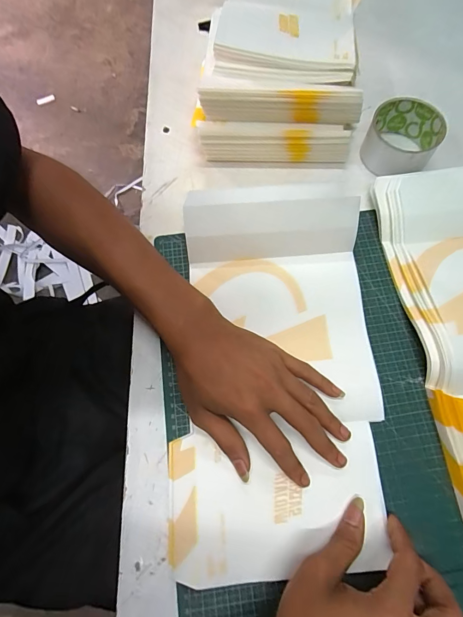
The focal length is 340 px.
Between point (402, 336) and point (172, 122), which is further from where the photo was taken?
point (172, 122)

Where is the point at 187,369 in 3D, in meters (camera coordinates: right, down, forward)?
(-0.036, 0.051, 0.282)

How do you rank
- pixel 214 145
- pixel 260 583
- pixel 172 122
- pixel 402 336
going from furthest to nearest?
pixel 172 122 → pixel 214 145 → pixel 402 336 → pixel 260 583

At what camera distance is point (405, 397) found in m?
0.321

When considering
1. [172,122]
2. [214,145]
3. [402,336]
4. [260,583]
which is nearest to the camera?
[260,583]

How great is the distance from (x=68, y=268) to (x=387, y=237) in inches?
41.56

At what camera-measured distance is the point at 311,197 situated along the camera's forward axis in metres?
0.330

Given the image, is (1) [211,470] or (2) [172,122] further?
(2) [172,122]

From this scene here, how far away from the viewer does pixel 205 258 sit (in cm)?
36.2

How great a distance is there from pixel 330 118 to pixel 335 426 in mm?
329

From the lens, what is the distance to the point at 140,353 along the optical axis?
345 millimetres

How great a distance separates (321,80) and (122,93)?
56.12 inches

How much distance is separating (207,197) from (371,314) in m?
0.206

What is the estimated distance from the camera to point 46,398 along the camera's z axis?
415 millimetres

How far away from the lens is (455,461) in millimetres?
285

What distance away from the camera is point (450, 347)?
1.015ft

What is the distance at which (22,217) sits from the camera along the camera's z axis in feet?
1.173

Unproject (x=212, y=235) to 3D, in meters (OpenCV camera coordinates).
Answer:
(-0.019, -0.075, 0.349)

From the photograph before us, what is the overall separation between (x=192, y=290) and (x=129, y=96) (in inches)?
59.74

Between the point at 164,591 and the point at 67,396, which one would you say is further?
the point at 67,396

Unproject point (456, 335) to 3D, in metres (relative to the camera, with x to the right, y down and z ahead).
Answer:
(0.209, 0.025, 0.309)

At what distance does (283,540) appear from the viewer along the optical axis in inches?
10.92

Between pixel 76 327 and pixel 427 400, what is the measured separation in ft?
1.360
